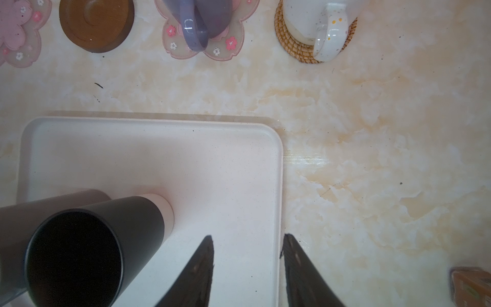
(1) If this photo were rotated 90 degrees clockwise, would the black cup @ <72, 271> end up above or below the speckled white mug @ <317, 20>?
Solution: above
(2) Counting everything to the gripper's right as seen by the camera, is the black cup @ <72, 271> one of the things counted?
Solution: no
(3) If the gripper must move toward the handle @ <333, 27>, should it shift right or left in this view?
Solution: right
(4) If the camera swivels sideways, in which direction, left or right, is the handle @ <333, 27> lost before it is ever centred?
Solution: left
